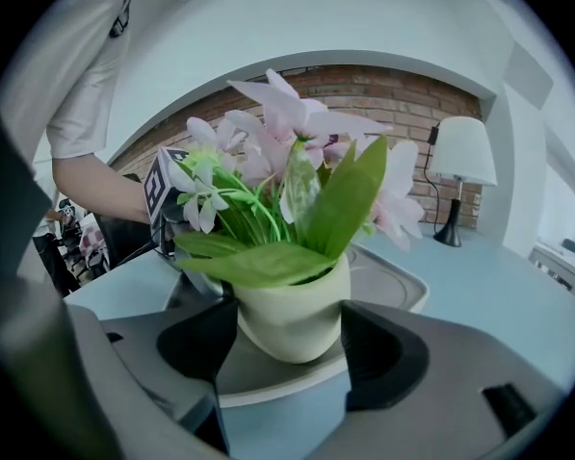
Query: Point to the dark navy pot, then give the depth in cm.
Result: No dark navy pot in view
Query: What's the z-distance of the cream pot from the camera? Give it in cm. Digits only.
Result: 7.2
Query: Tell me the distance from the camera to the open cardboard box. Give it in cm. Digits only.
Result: Open cardboard box not visible
